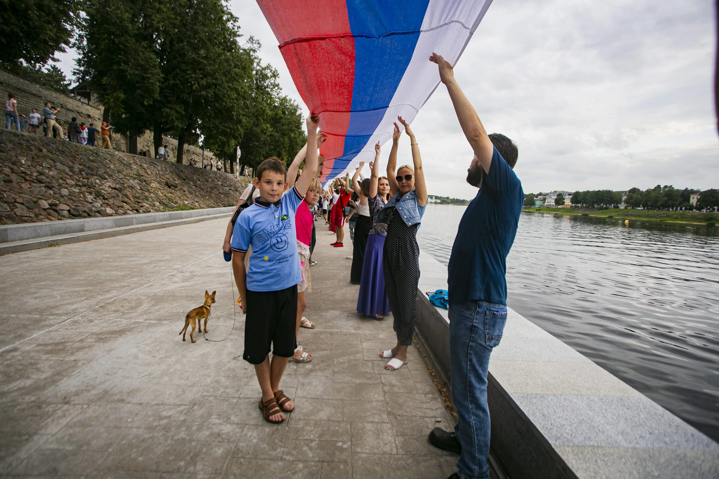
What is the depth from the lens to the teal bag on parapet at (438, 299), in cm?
386.5
